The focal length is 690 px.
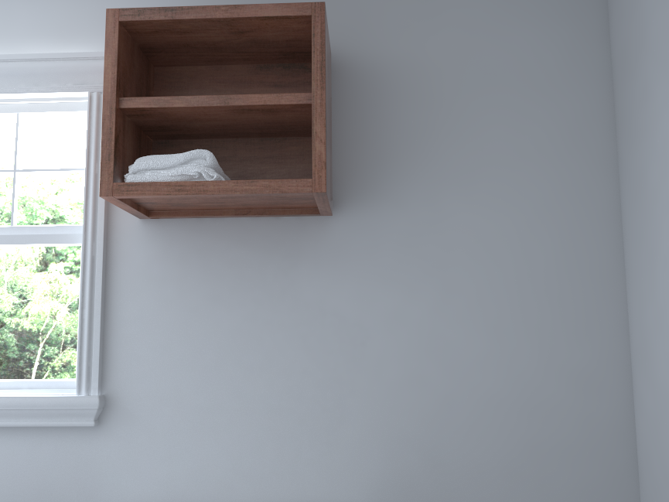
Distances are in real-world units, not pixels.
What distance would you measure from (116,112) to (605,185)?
1551 mm

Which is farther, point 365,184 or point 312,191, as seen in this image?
point 365,184

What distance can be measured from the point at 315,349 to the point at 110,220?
2.67 feet

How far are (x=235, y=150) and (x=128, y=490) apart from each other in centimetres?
115

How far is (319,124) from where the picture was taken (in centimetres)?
195

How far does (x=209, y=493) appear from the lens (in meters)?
2.17

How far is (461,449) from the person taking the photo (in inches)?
84.8

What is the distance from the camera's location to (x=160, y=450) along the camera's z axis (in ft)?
7.20

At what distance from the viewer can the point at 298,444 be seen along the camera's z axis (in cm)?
218

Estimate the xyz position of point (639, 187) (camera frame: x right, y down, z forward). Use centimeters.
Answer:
(93, -19, 208)

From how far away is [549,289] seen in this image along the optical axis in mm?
2209

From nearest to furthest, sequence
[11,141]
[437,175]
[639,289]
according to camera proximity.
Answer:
[639,289] → [437,175] → [11,141]

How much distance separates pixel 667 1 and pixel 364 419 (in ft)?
4.91

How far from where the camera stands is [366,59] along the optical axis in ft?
7.68

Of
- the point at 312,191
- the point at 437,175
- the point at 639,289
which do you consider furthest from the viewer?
the point at 437,175

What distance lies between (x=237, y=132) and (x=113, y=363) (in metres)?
0.86

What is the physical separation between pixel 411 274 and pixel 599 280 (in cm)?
60

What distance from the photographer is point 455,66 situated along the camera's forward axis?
2.32m

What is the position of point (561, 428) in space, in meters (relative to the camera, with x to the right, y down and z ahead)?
(0.71, 0.55, 2.15)

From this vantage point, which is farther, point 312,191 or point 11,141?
point 11,141

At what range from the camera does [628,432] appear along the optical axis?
2.14 meters

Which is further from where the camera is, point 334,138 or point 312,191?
point 334,138

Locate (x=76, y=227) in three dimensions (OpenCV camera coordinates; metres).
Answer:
(-0.89, -0.08, 2.38)
